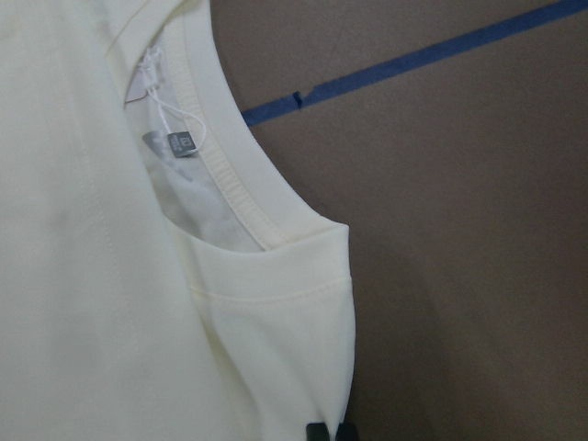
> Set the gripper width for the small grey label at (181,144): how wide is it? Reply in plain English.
Roughly 1.2 centimetres.
